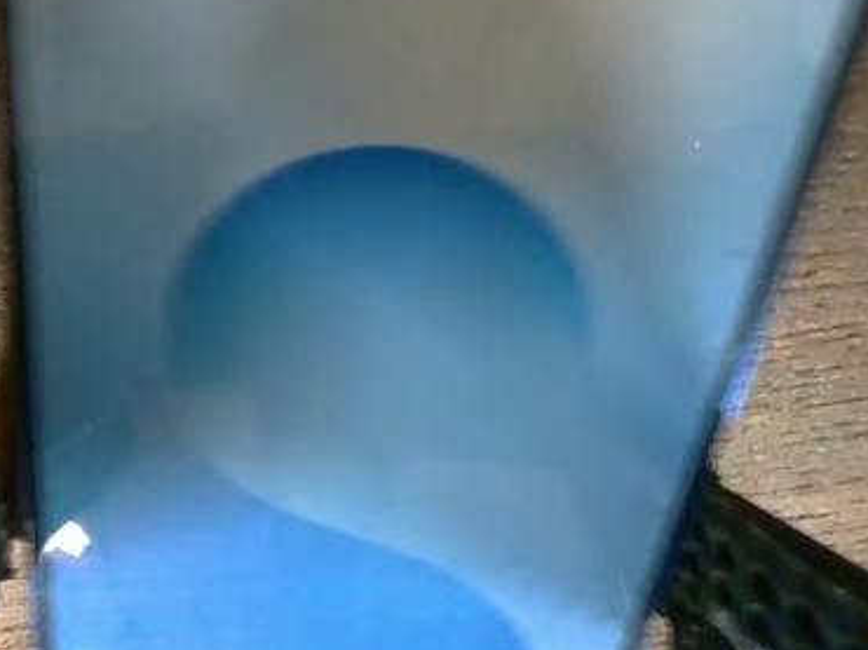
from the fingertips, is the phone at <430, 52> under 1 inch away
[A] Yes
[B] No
B
